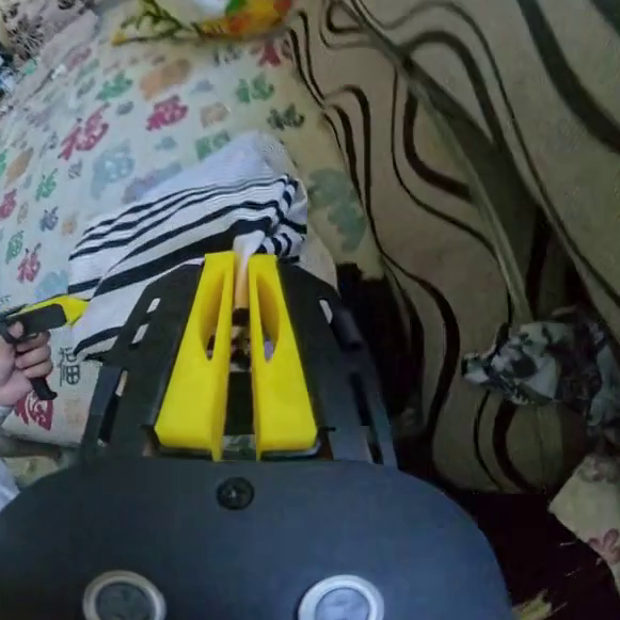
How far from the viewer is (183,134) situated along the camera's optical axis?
21.69 inches

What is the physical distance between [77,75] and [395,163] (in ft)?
4.249

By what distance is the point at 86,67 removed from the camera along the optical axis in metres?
0.696

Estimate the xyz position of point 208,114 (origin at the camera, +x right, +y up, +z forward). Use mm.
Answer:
(-214, 442, 560)

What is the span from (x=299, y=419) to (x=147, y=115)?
2.703ft

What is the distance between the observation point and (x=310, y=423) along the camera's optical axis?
0.224ft

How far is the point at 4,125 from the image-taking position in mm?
721

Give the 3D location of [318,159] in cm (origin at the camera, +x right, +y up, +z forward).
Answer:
(2.5, 26.6, 50.1)

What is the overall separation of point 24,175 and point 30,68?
3.094 ft

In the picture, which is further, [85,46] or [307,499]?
[85,46]

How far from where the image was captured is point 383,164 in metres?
0.329

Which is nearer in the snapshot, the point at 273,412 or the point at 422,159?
the point at 273,412

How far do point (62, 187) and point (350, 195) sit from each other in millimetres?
723

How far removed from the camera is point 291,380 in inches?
2.98

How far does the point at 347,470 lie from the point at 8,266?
95.0 cm

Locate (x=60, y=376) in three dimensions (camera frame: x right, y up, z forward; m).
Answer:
(-0.477, -0.153, 0.453)

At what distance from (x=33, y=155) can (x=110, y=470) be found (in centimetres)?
115.9

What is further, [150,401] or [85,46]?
[85,46]

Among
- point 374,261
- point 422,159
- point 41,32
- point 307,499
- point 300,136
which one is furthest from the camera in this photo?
point 41,32

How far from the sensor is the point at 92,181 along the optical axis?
21.49 inches

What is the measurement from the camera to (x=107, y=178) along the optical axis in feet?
1.780

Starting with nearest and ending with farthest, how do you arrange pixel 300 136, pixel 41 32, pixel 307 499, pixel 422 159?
pixel 307 499
pixel 422 159
pixel 300 136
pixel 41 32

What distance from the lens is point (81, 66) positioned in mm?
704
